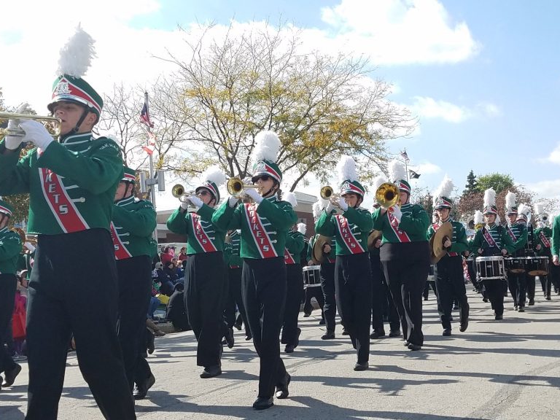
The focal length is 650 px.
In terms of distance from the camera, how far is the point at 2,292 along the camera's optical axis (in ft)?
25.5

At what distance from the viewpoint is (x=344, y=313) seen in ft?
24.9

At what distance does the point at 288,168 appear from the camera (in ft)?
82.3

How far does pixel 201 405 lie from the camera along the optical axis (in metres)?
6.00

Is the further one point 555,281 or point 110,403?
point 555,281

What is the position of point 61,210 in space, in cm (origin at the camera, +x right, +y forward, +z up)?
(-122, 369, 0)

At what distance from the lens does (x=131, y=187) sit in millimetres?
7175

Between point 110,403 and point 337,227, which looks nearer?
point 110,403

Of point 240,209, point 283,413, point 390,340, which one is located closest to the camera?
point 283,413

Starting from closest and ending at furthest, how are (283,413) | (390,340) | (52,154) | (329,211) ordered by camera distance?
(52,154)
(283,413)
(329,211)
(390,340)

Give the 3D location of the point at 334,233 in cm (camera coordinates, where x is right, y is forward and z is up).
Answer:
(69, 829, -30)

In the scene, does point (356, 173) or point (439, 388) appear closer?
point (439, 388)

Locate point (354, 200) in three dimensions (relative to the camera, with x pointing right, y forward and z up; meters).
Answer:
(0.92, 8.12, 0.12)

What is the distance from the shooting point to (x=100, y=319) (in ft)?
11.8

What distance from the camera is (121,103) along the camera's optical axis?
28.2 m

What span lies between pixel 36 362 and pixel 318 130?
2175cm

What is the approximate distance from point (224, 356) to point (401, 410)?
15.0 feet

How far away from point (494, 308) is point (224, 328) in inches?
213

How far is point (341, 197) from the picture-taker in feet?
23.9

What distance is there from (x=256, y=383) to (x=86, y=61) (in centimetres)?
405

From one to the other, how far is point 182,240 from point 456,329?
36.1 meters

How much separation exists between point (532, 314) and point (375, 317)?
3.95 meters

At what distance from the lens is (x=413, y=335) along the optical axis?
334 inches
